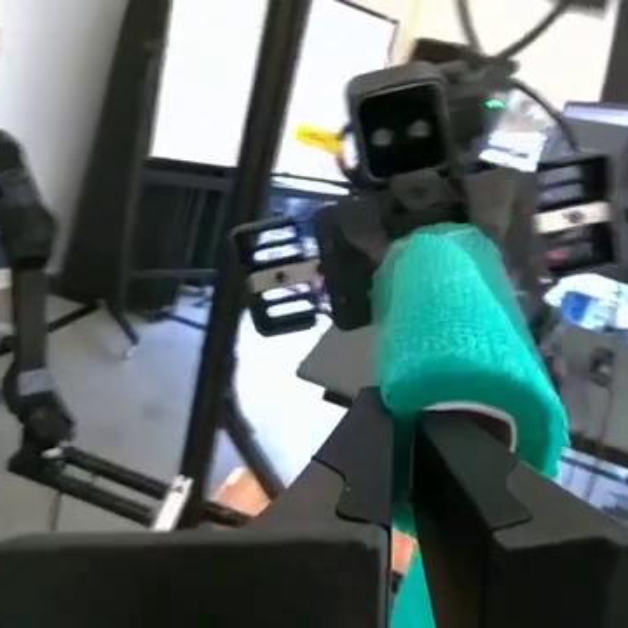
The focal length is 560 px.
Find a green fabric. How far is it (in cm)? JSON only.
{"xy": [456, 346], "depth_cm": 9.5}
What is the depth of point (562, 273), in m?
0.27
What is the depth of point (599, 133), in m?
1.04
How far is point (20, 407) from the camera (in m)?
0.76
